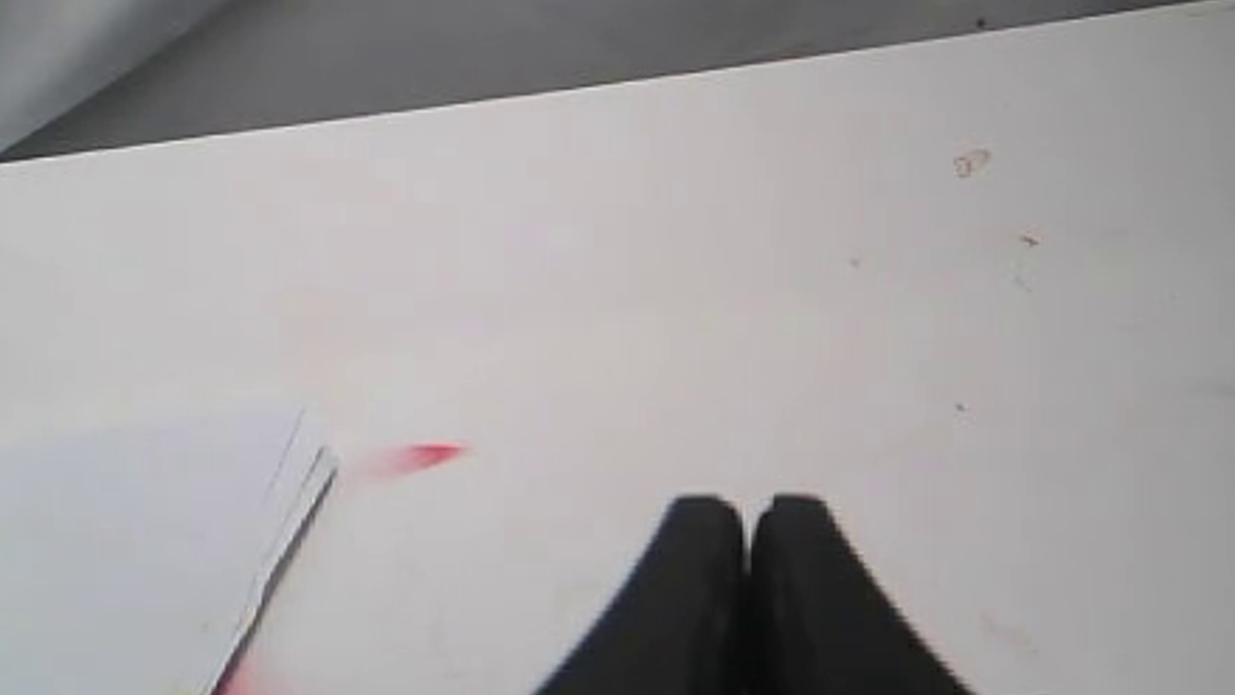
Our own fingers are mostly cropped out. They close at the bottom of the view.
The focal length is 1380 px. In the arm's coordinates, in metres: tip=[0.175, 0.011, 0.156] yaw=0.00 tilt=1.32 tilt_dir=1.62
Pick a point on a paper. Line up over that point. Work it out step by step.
Paper: at (23, 623)
Spot straight below the gripper: below the image
Gap right in the image ≈ -0.240 m
Gap up in the image ≈ 0.202 m
Image right, in the arm's axes = (cos(yaw), sin(yaw)) = (cos(0.00), sin(0.00)) = (1.000, 0.000)
Image up, in the arm's axes = (-sin(yaw), cos(yaw)) = (0.000, 1.000)
Move = gap right × image right + gap up × image up = -0.240 × (1.000, 0.000) + 0.202 × (0.000, 1.000) = (-0.240, 0.202) m
New position = tip + move = (0.175, 0.011) + (-0.240, 0.202) = (-0.065, 0.213) m
Length of the move = √((-0.240)² + 0.202²) = 0.314 m
Lined up to begin with (within 0.02 m)? 0.314 ≥ 0.02, so no
